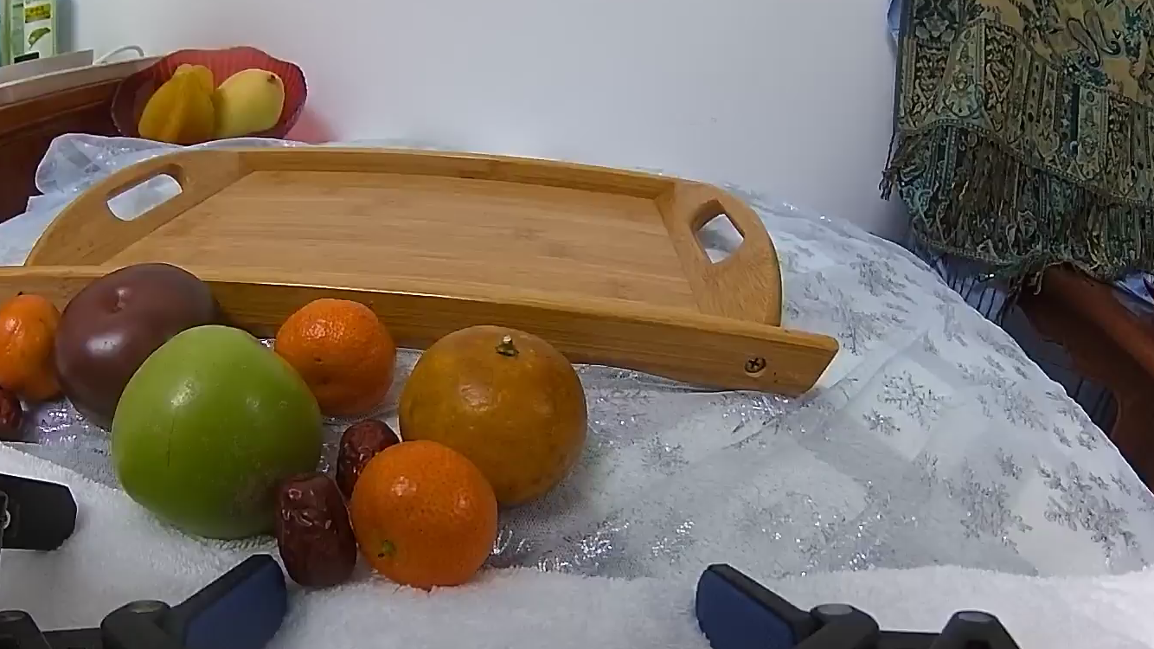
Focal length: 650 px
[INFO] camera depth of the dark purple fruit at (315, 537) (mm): 145
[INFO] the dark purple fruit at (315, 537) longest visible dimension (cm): 3
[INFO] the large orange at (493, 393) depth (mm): 163
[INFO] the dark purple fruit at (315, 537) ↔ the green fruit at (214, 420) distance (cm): 4
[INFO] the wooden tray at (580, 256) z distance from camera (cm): 32
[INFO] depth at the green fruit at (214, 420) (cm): 14
